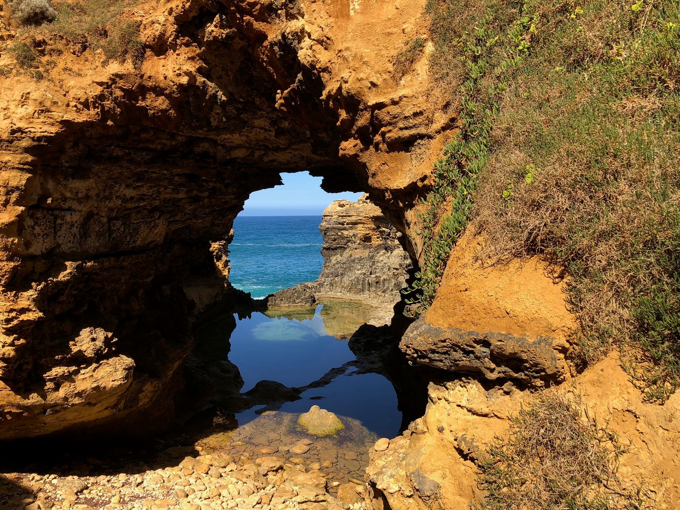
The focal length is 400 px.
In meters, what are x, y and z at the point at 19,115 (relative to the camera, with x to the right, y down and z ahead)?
(-5.66, -2.47, 7.08)

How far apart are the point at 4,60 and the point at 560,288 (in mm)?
10222

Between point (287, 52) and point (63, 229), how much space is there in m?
5.65

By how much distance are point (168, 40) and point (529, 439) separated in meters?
8.98

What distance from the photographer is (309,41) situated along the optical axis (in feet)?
23.7

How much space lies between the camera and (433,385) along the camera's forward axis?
555 cm

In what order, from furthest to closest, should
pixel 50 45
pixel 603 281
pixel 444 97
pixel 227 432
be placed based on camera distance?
1. pixel 227 432
2. pixel 50 45
3. pixel 444 97
4. pixel 603 281

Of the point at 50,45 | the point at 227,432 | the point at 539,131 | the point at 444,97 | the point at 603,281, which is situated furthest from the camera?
the point at 227,432

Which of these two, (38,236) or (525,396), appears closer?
(525,396)

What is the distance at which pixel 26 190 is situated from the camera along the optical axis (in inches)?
281

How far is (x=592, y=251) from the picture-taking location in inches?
169

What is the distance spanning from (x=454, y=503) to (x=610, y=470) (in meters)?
1.68

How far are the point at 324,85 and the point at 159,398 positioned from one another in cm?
904

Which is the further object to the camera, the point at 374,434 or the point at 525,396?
the point at 374,434

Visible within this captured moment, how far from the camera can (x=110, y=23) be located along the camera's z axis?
812 cm

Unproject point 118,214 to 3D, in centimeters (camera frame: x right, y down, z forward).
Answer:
(-526, -96, 955)

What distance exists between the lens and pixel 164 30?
25.7 ft

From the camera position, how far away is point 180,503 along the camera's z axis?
7.11m

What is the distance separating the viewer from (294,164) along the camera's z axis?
475 inches

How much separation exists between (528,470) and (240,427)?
29.5ft

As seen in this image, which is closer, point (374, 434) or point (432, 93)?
point (432, 93)

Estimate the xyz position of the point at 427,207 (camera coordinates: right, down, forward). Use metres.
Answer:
(1.44, -0.78, 6.59)

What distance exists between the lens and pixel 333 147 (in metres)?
10.1
